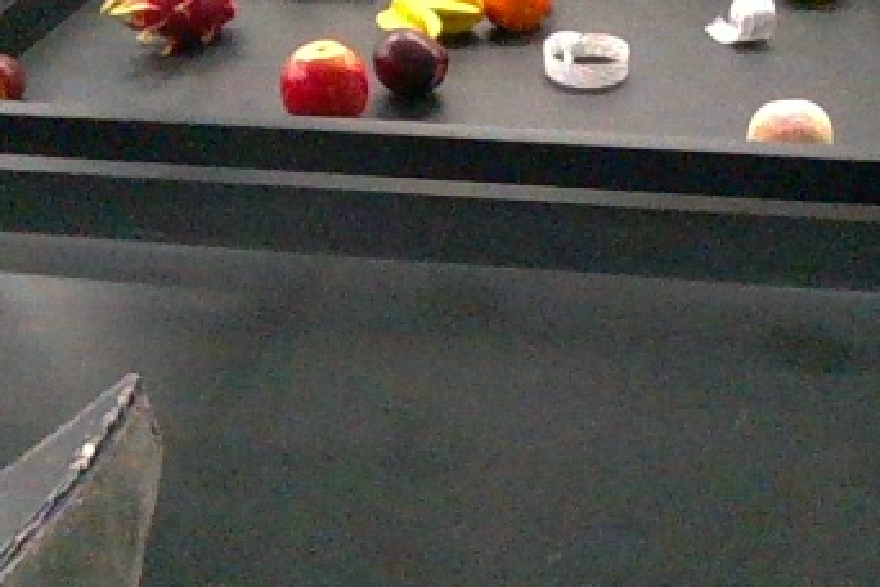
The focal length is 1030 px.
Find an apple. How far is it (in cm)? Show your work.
Pixel: (322, 81)
Endpoints: (281, 77), (366, 77)
Span in pixels = 366 - 281 = 85 px
Actual span ≈ 8.9 cm
Distance from the camera = focal length * actual span / span in pixels = 1030 * 8.9 / 85 = 107.8 cm
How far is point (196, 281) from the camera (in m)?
0.857
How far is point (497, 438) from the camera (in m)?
0.699
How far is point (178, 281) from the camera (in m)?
0.857
